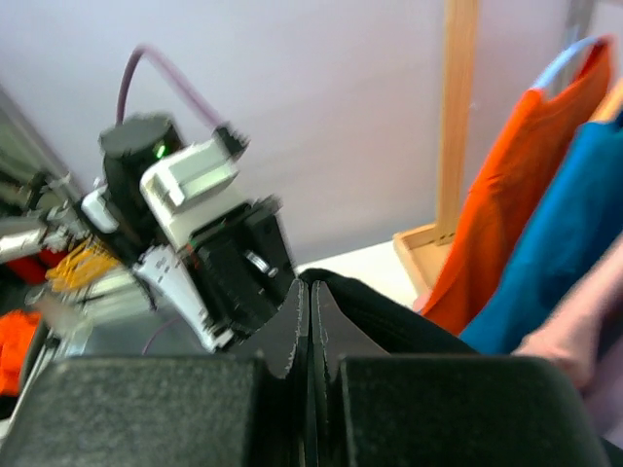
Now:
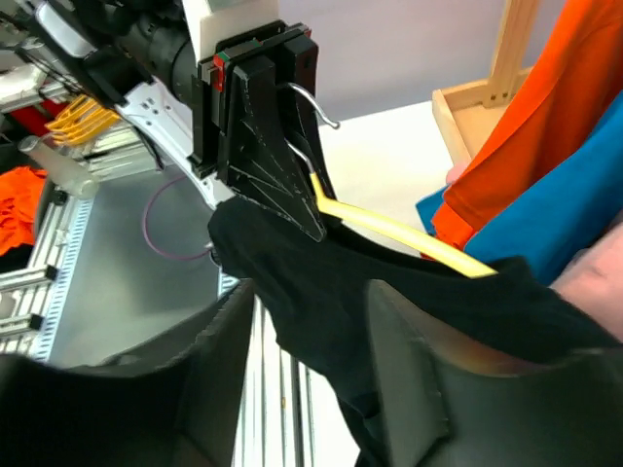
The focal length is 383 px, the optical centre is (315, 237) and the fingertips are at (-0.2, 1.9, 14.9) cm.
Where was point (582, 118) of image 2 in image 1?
[492, 268]
